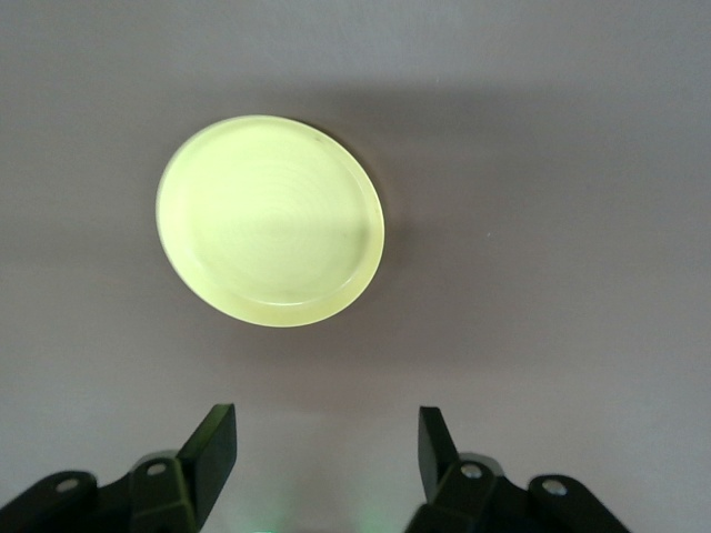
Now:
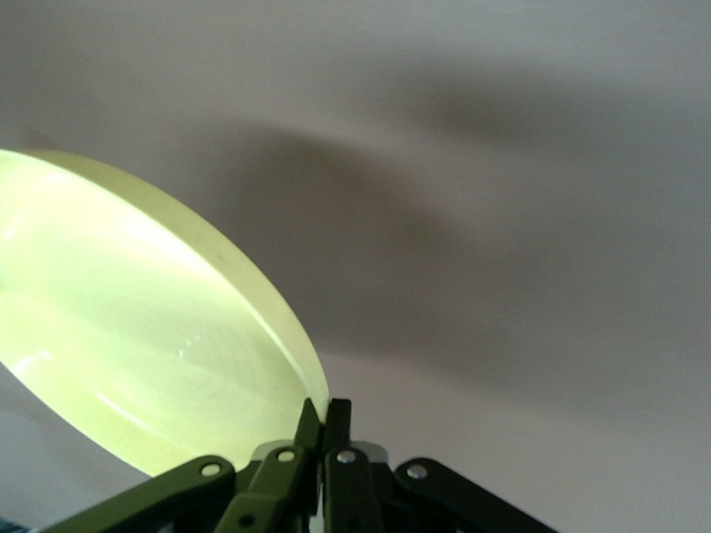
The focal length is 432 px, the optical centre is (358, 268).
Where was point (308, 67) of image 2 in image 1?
[103, 63]
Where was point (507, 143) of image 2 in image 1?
[288, 90]
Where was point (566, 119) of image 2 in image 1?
[325, 57]
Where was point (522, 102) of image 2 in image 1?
[286, 52]
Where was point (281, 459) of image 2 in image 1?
on the gripper
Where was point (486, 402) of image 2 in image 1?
[361, 328]
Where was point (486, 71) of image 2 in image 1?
[248, 33]
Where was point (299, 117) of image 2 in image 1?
[111, 110]
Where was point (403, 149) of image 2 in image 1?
[207, 116]
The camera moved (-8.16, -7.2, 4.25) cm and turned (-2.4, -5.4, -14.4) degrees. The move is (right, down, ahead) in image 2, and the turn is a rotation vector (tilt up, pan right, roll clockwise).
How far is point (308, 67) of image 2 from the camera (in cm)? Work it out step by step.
In image 1: (103, 63)
Lens distortion: small
With the camera's turn undone = (103, 63) rotated by (2.4, 5.4, 14.4) degrees = (208, -1)
Shift in x = 208 − 308 = -100 px
Pixels from centre = 208 − 358 = -150 px
Depth = (focal length × move right − pixels from centre × move ahead) / shift = (432 × (-8.16) − (-150) × 4.25) / (-100) = (-3525.12 − (-637.5)) / (-100) = -2887.62 / (-100) = 28.9 cm
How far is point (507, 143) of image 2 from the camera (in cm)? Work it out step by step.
In image 1: (288, 90)
Lens distortion: small
With the camera's turn undone = (288, 90) rotated by (2.4, 5.4, 14.4) degrees = (377, 63)
Shift in x = 377 − 507 = -130 px
Pixels from centre = 377 − 358 = 19 px
Depth = (focal length × move right − pixels from centre × move ahead) / shift = (432 × (-8.16) − 19 × 4.25) / (-130) = (-3525.12 − 80.75) / (-130) = -3605.87 / (-130) = 27.7 cm
